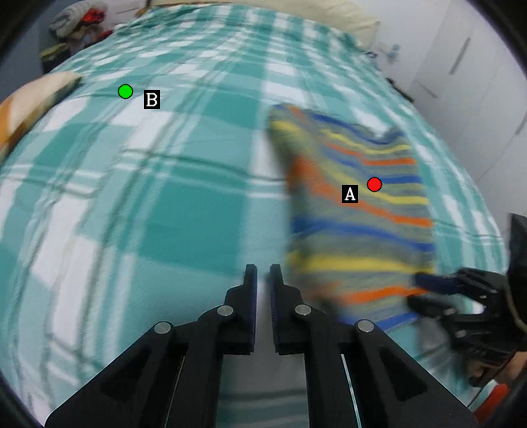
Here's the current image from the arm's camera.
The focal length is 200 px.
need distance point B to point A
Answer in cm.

around 34.1 centimeters

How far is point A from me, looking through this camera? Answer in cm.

around 18.8 centimeters

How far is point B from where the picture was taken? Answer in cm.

around 19.4 centimeters

